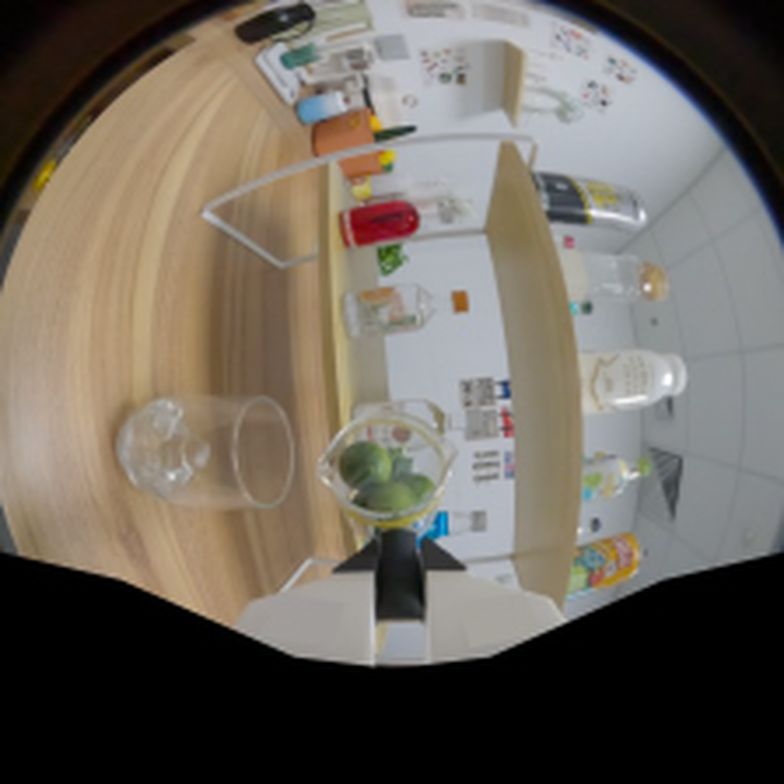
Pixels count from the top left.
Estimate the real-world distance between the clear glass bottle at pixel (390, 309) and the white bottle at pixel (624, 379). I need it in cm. 19.4 centimetres or so.
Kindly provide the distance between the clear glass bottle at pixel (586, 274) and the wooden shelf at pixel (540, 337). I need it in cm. Approximately 6.9 centimetres.
